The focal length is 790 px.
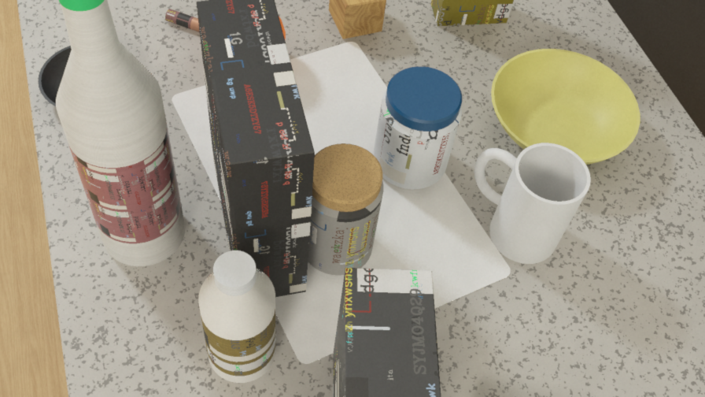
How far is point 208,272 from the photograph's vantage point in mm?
721

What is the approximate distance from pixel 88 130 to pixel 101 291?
7.62 inches

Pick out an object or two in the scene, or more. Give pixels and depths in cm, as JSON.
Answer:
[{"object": "mug", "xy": [528, 214], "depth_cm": 69.3}, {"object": "box", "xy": [258, 138], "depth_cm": 55.0}, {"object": "jar", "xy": [344, 208], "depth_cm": 63.7}, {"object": "bottle", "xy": [238, 318], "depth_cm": 57.8}]

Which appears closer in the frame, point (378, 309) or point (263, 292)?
point (378, 309)

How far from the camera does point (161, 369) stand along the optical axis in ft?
2.184

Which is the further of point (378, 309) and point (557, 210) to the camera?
point (557, 210)

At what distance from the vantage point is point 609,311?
2.397 feet

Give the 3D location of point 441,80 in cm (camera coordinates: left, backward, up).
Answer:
(-8.3, -73.4, 10.9)

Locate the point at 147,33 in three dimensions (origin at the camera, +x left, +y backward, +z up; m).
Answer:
(0.229, -0.885, 0.184)

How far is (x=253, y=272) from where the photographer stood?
0.562 meters

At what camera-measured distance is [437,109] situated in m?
0.713

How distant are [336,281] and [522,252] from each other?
0.575 feet

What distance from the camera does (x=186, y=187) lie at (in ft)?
2.531

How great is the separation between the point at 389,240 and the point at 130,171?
262 mm

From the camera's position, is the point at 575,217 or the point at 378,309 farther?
the point at 575,217

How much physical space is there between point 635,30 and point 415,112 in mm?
544

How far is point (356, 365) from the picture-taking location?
0.524m

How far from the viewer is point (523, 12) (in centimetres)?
95.3
